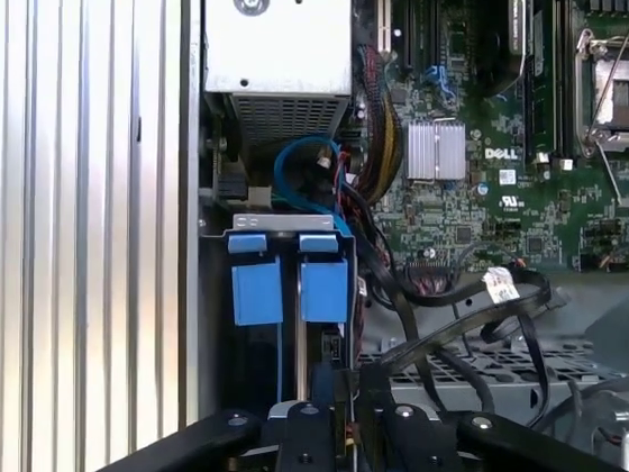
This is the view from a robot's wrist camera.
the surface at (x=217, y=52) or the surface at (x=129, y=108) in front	the surface at (x=217, y=52)
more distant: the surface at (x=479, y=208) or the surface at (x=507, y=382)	the surface at (x=479, y=208)
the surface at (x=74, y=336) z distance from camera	33.7 centimeters
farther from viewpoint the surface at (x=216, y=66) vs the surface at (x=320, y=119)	the surface at (x=320, y=119)
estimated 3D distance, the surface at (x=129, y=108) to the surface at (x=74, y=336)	18.2 centimeters
